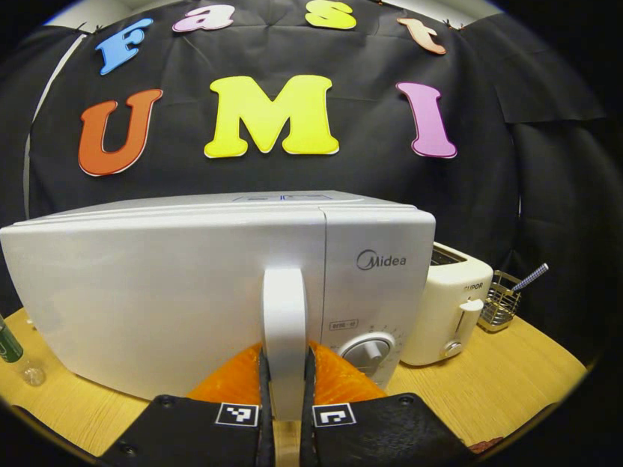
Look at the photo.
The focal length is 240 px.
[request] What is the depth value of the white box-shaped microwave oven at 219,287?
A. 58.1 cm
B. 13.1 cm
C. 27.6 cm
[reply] B.
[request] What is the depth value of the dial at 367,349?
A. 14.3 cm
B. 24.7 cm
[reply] A.
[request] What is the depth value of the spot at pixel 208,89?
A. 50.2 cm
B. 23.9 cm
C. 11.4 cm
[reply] A.
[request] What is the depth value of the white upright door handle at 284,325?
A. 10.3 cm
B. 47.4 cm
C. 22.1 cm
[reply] A.
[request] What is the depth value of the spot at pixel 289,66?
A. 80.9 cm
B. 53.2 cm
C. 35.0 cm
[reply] B.
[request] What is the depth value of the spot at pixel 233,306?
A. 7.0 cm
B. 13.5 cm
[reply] B.
